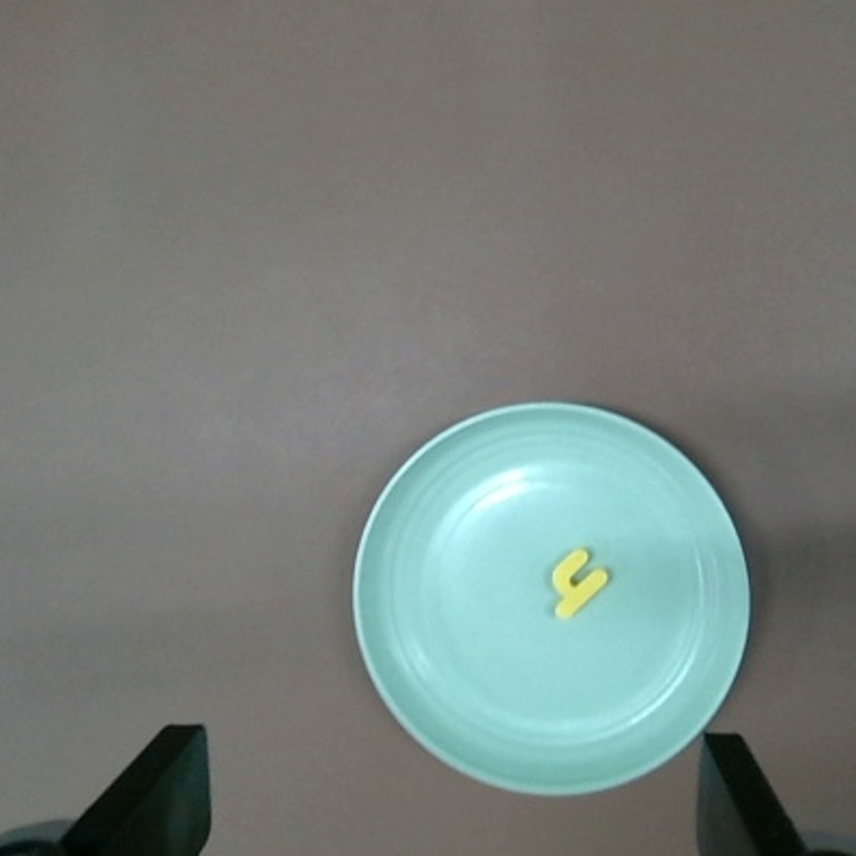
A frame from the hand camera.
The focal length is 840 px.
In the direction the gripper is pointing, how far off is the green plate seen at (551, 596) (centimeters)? 27.0 cm
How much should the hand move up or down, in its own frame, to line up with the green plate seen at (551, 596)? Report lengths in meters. down: 0.034 m
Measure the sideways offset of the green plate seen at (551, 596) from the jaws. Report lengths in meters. right: 0.033 m
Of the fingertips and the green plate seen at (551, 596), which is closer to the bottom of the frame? the fingertips
